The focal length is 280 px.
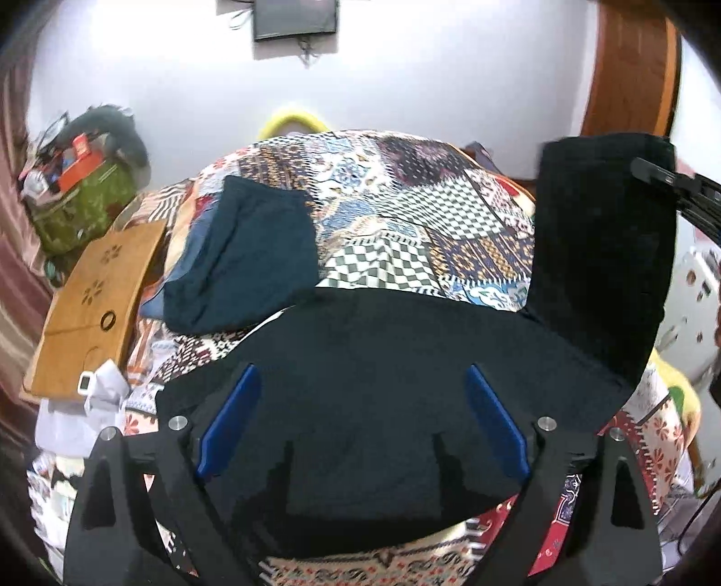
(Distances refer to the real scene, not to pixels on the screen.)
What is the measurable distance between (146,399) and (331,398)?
262 millimetres

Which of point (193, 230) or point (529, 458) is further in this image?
point (193, 230)

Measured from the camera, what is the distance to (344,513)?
5.43 inches

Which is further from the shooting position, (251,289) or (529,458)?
(251,289)

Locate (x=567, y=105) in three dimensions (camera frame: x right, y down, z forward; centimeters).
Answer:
(158.5, -143.6, 132.3)

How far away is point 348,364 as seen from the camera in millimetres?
237

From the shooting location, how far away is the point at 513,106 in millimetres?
1348

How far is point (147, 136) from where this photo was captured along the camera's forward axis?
1012 millimetres

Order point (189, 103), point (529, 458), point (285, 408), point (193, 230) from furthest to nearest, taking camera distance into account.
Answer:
point (189, 103), point (193, 230), point (285, 408), point (529, 458)

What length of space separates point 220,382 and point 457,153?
30.36 inches

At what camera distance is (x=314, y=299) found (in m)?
0.30

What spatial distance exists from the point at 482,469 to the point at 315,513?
0.12m

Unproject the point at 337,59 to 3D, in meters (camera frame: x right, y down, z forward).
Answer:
(-0.119, -1.164, 1.033)

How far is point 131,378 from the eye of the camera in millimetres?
356

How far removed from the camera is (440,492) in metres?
0.14

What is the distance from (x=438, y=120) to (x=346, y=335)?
162.9cm

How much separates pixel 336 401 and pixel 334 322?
86mm

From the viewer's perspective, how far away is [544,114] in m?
1.39

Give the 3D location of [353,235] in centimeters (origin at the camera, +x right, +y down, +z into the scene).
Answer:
(-1.1, -8.5, 41.2)

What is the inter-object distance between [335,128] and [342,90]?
0.735 feet

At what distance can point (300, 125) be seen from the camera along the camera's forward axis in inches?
49.22

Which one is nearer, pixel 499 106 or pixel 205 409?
pixel 205 409

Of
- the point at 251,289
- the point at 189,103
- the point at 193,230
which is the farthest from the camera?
the point at 189,103
